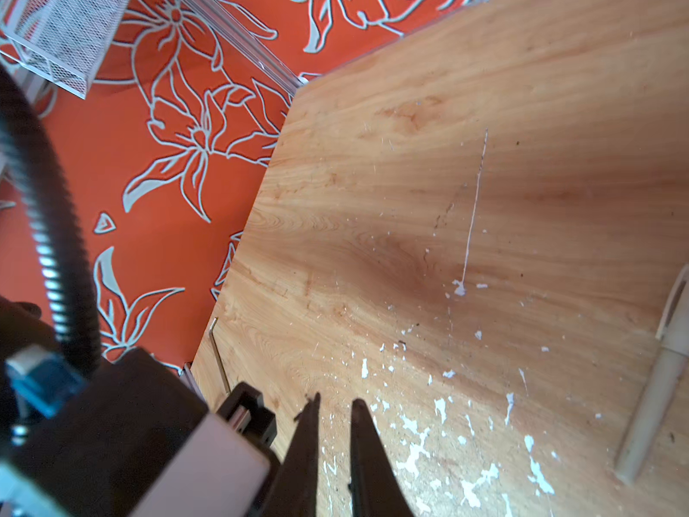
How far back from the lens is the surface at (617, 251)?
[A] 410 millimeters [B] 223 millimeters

[B]

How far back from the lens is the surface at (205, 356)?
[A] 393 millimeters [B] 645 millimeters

[B]

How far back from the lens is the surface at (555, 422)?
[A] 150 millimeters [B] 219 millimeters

[B]

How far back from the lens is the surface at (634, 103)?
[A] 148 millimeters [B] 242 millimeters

[B]

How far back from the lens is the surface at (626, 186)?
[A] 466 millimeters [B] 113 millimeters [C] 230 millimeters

[C]

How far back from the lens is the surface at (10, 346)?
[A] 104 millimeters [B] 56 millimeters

[A]

